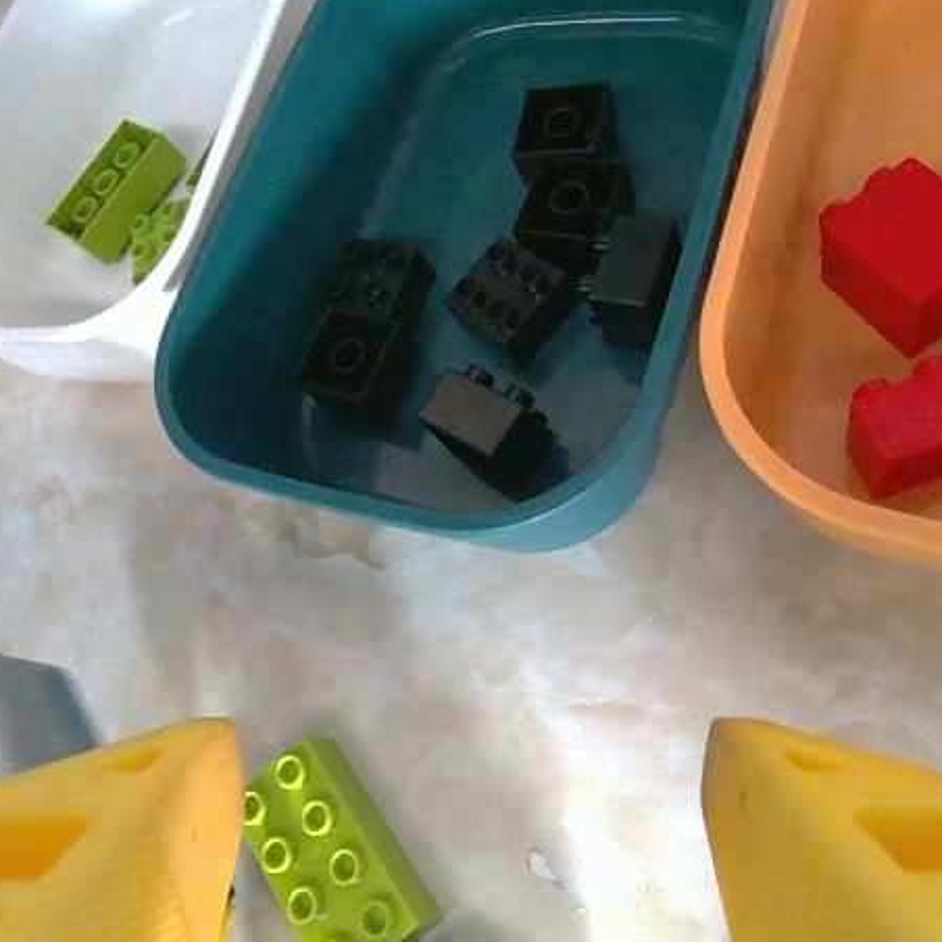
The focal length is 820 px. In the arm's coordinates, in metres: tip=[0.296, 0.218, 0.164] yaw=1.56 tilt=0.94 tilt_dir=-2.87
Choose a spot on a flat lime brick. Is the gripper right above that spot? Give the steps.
Flat lime brick: pixel (340, 853)
Where the gripper would land: (675, 798)
Error right in the picture: about -0.090 m
Error up in the picture: about -0.013 m
Picture right, in the arm's axes = (cos(yaw), sin(yaw)) = (cos(1.56), sin(1.56)) = (0.011, 1.000)
Picture up, in the arm's axes = (-sin(yaw), cos(yaw)) = (-1.000, 0.011)
Move = error right * picture right + error up * picture up = -0.090 * (0.011, 1.000) + (-0.013) * (-1.000, 0.011) = (0.012, -0.090) m
Goal = tip + move = (0.296, 0.218) + (0.012, -0.090) = (0.308, 0.128) m
Distance to move = sqrt(0.012^2 + (-0.090)^2) = 0.091 m
Lined up (within 0.02 m)? 0.091 >= 0.02, so no
